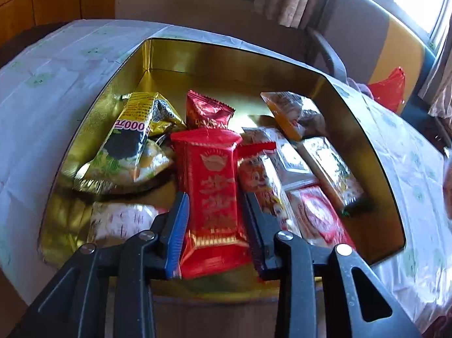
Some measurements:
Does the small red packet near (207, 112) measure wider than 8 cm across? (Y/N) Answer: N.
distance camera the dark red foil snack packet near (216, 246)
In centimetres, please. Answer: Around 12.2 cm.
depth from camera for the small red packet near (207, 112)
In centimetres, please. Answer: Close to 18.6 cm.
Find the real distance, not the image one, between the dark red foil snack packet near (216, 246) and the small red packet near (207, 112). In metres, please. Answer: approx 0.118 m
